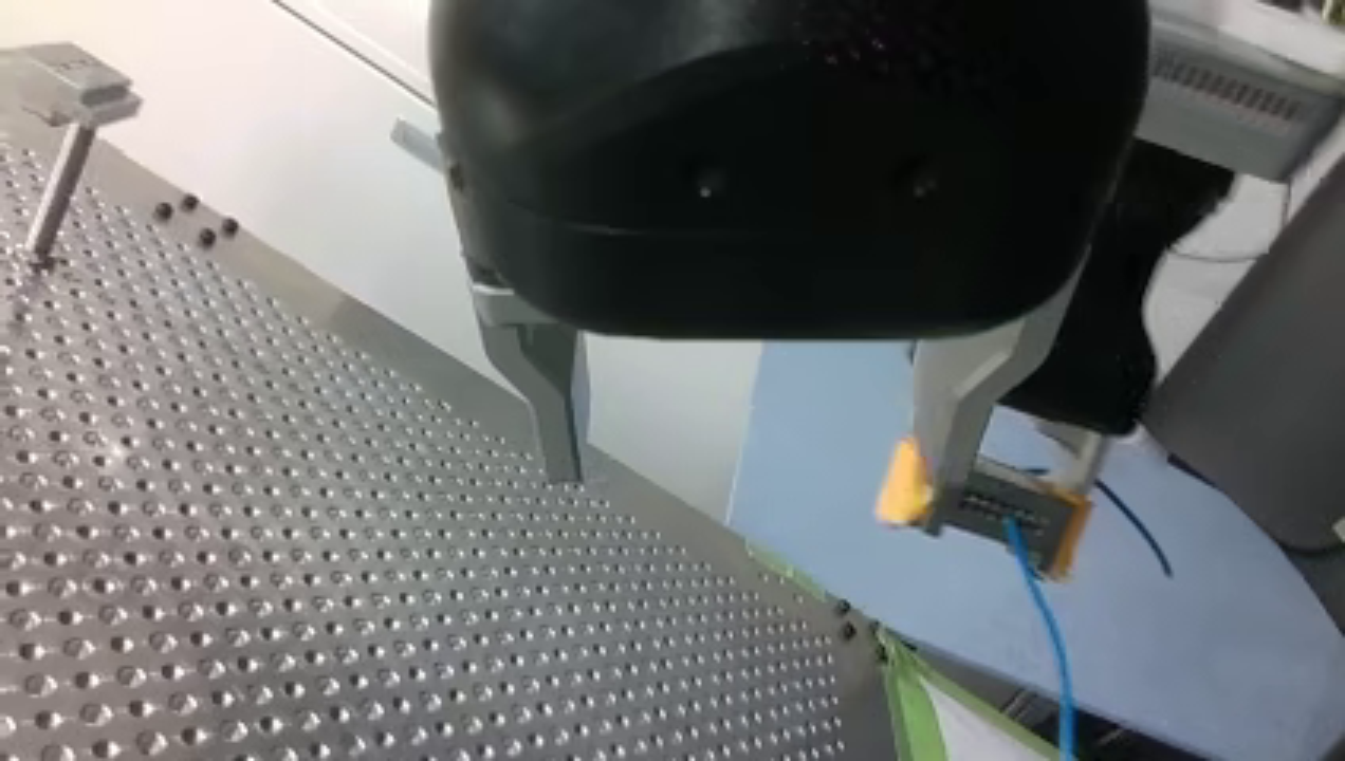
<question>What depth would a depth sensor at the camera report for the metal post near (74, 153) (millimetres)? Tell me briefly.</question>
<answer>The metal post near (74, 153) lies at roughly 471 mm from the camera.</answer>
